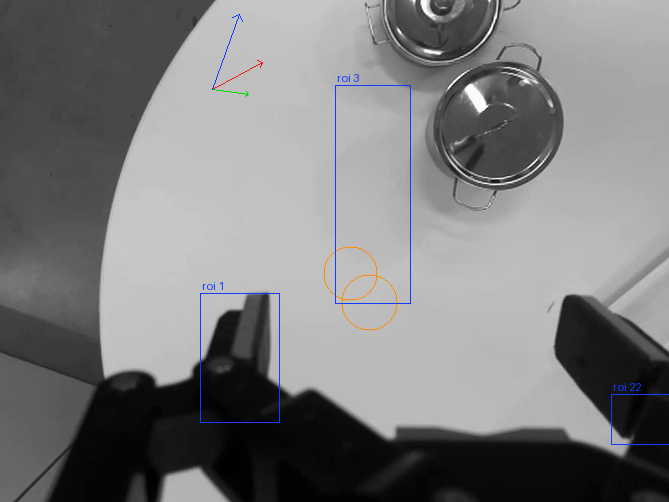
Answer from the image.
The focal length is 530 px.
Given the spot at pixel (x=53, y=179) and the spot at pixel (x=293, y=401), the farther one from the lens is the spot at pixel (x=53, y=179).
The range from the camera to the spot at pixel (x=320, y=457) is 84 millimeters.
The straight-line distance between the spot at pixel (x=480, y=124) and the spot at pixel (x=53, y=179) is 1122 millimeters.
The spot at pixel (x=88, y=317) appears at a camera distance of 1244 millimeters.
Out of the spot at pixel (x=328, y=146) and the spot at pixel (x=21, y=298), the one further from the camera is the spot at pixel (x=21, y=298).
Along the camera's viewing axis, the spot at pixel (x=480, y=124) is 421 millimeters out.
